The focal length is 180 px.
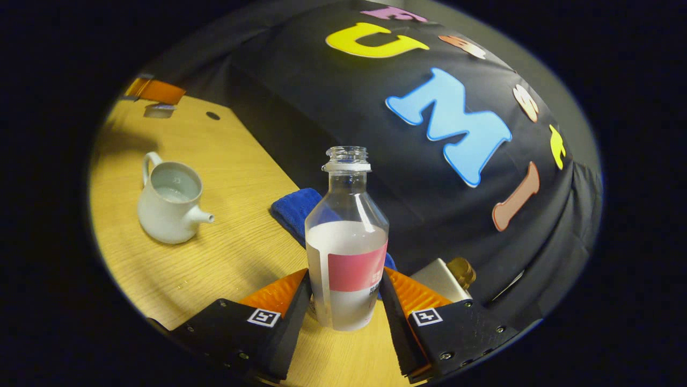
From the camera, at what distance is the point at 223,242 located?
184 millimetres

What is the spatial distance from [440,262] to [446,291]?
0.12 metres

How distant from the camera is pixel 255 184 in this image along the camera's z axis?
35.4cm

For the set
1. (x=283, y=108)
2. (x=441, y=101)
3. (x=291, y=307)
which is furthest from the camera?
(x=283, y=108)

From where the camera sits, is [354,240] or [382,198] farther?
[382,198]

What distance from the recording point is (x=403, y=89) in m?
0.36

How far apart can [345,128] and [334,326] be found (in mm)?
452

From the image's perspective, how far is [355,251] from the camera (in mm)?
95

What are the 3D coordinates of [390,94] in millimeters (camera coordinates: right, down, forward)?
(125, -318, 370)

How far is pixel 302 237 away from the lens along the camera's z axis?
0.990ft

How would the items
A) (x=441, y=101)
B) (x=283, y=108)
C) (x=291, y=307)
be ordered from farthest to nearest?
(x=283, y=108) > (x=441, y=101) > (x=291, y=307)

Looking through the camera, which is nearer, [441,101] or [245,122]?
[441,101]

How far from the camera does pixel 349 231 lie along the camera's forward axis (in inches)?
3.82

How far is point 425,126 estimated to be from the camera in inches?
14.82

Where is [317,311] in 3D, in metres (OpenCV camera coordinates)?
(-0.024, 0.116, 0.120)

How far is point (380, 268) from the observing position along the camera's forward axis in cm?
11.0

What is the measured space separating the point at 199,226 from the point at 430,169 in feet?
1.64

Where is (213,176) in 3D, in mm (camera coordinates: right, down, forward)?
(-255, -47, 258)

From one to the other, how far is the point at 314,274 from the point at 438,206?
0.42m

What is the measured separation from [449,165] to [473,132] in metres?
0.15

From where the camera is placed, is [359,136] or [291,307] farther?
[359,136]

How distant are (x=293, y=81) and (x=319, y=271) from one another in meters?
0.57

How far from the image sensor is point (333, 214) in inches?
4.04
